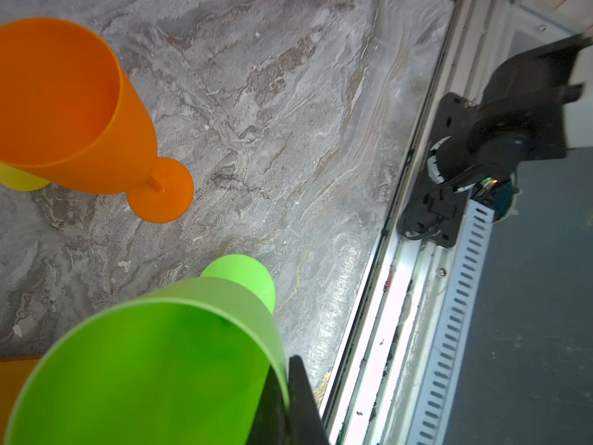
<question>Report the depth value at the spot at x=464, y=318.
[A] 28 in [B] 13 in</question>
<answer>B</answer>
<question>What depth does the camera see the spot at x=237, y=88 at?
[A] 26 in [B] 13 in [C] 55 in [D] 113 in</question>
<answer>B</answer>
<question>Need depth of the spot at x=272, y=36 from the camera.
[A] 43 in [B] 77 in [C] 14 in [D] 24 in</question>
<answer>C</answer>
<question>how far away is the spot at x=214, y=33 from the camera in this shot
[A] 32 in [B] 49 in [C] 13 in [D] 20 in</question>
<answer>C</answer>
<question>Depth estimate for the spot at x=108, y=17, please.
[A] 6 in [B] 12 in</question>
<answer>B</answer>
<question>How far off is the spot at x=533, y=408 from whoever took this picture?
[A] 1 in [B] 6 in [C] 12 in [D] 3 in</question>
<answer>C</answer>
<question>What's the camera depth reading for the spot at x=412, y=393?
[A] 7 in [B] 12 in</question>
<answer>B</answer>
